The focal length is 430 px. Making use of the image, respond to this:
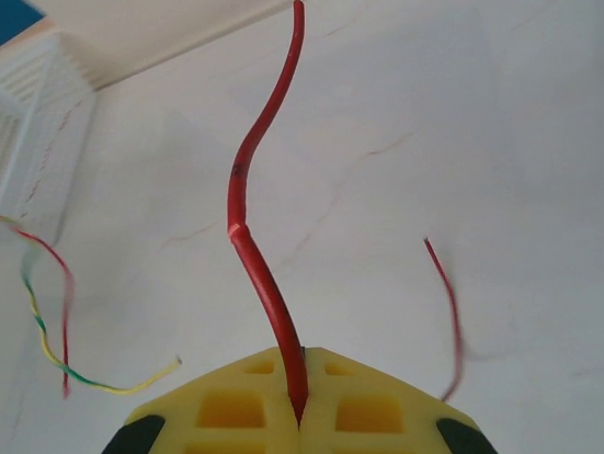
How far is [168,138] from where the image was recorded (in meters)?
0.559

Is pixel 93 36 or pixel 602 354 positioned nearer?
pixel 602 354

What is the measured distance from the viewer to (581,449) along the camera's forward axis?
0.812ft

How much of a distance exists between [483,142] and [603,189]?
0.286 ft

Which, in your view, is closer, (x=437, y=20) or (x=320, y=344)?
(x=320, y=344)

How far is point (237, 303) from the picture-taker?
1.342ft

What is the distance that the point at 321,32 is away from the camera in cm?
47.5

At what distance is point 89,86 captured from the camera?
68.0 cm

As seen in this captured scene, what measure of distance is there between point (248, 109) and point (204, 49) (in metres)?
0.160

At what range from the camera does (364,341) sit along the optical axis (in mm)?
333

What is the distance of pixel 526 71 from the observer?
337 mm

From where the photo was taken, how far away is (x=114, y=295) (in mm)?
508

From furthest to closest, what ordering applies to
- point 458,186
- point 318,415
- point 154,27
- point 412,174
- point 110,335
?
point 154,27
point 110,335
point 412,174
point 458,186
point 318,415

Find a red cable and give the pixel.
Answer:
(260, 281)

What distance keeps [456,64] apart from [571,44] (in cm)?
8.5

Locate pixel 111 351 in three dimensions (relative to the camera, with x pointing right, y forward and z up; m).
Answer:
(-0.213, 0.478, -0.139)

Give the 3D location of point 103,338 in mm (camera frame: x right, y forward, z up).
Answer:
(-228, 492, -128)

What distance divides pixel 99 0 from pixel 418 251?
545 mm
